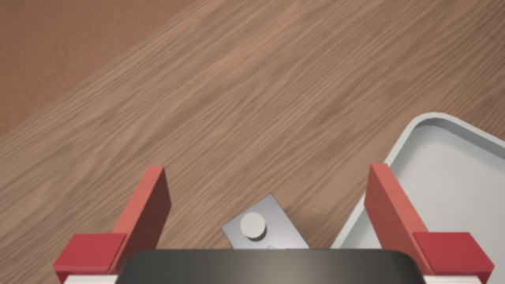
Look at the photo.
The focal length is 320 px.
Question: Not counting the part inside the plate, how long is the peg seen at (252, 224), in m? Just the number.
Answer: 0.028

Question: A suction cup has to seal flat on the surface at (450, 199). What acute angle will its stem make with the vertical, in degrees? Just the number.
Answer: 0

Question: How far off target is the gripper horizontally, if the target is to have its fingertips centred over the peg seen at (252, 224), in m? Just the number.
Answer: 0.020

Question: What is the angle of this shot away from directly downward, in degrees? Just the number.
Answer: 25

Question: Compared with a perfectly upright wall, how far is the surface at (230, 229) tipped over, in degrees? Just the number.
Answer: 90

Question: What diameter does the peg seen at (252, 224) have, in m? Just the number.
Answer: 0.021

